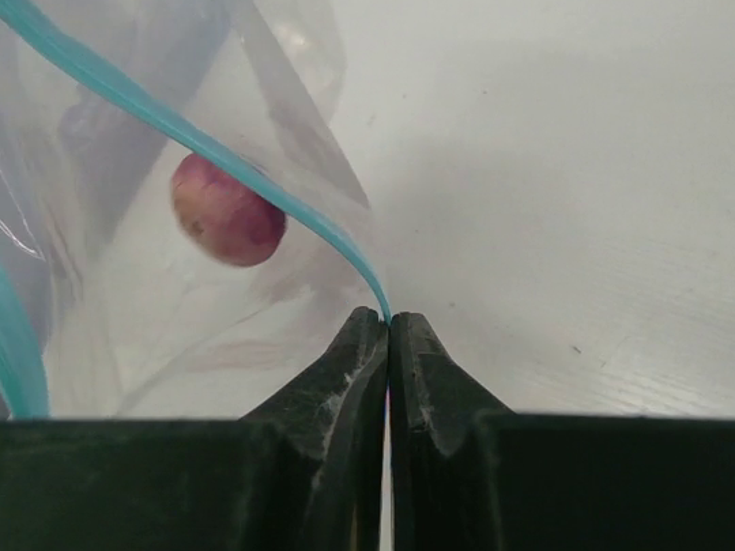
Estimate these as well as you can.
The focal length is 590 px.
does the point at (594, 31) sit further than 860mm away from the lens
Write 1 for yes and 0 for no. 0
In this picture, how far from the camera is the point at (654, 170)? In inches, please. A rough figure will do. 14in
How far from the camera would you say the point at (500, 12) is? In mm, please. 479mm
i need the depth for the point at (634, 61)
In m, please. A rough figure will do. 0.40m
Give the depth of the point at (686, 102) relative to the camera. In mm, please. 370mm
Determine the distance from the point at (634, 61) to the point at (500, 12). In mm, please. 131mm
